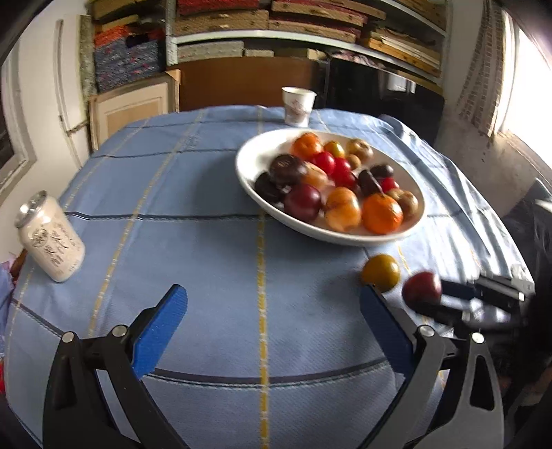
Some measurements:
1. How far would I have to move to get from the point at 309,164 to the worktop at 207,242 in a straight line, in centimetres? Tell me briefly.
About 14.6 cm.
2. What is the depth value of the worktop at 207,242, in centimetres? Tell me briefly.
About 20.6 cm from the camera.
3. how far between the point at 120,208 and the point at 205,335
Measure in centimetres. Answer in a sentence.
I'd say 20.6 cm.
